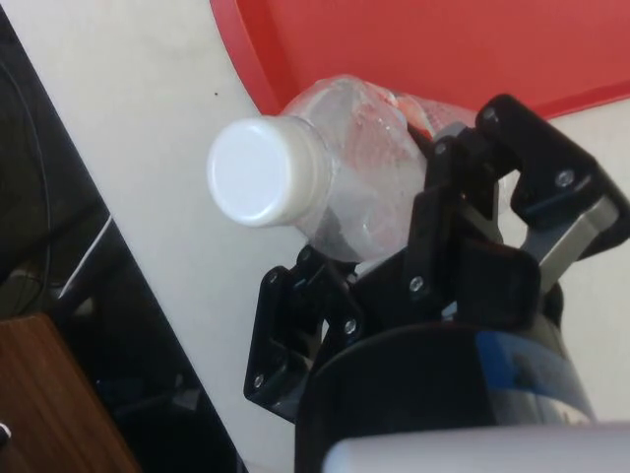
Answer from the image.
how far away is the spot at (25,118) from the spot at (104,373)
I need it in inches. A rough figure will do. 30 in
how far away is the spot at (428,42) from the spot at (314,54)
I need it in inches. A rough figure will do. 4 in
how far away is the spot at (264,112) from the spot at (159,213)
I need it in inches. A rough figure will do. 7 in
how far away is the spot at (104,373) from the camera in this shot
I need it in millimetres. Depth: 1815 mm.
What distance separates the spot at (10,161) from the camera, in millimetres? Around 1603 mm.
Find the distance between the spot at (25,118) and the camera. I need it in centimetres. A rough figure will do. The depth is 153 cm.
